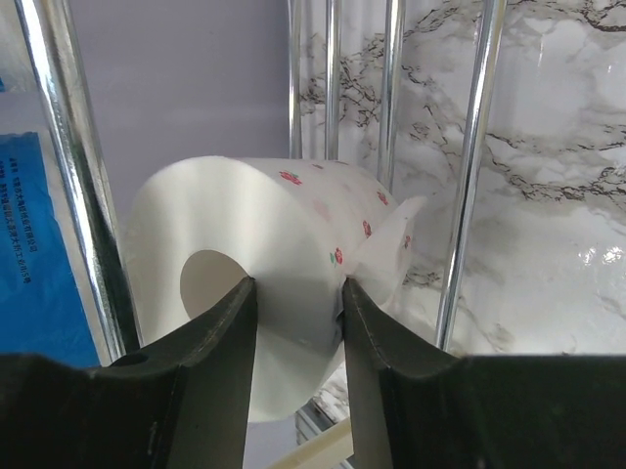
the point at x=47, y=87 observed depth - 85 mm.
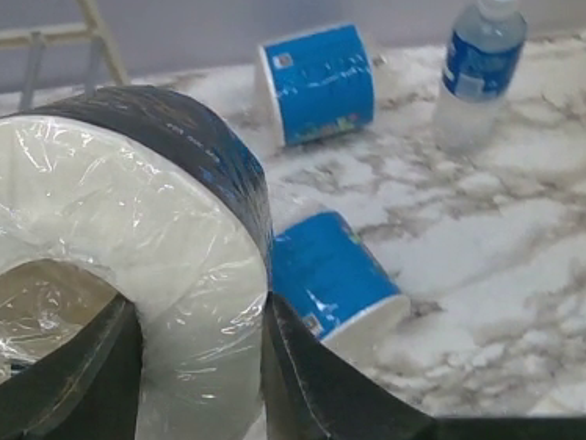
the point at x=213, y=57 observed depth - 755 mm.
